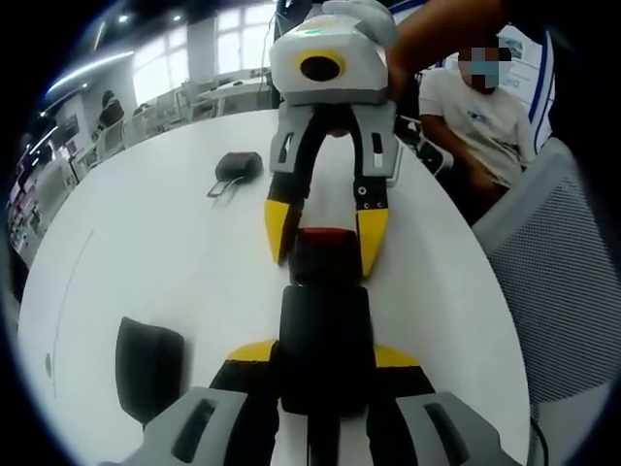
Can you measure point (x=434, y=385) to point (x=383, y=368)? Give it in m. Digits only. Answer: 0.068
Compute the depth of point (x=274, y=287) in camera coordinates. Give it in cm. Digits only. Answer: 14.9
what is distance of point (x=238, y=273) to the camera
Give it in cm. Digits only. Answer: 15.4
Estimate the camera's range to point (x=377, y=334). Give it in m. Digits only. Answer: 0.129
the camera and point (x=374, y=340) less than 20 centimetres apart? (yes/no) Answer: yes
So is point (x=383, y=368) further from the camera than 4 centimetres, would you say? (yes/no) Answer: yes
